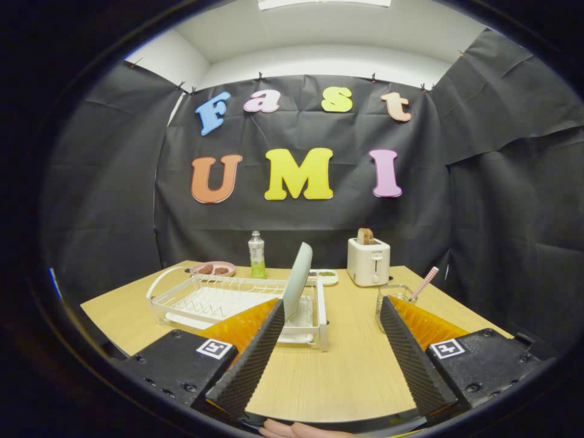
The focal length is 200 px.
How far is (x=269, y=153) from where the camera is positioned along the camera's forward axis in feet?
3.23

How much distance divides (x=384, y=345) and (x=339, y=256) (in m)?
0.67

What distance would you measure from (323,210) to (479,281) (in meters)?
0.88

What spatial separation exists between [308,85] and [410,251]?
1324mm

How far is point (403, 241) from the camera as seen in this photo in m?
0.90

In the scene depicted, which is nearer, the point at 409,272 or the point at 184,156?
the point at 409,272

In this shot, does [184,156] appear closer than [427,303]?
No

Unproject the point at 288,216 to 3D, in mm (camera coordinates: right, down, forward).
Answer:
(-20, -15, 966)

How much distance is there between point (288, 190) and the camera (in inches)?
38.32

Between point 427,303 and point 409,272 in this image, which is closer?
point 427,303

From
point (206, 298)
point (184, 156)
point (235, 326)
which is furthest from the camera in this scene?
point (184, 156)

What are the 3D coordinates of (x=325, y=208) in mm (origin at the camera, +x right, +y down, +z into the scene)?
(163, -56, 947)

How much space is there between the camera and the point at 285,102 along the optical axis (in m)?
0.98

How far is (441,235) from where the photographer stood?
841 mm

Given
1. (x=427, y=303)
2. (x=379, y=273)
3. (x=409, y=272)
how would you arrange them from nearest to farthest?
(x=427, y=303), (x=379, y=273), (x=409, y=272)

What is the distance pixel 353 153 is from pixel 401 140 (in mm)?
312

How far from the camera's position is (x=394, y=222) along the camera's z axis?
908 millimetres

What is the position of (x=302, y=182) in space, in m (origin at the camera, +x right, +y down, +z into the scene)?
(0.049, -0.210, 0.965)

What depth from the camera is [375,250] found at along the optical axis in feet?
1.92

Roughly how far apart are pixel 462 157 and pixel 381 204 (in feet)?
1.84

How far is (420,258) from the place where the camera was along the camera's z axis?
34.36 inches

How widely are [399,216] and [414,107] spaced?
2.793 ft

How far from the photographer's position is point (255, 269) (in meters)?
0.72
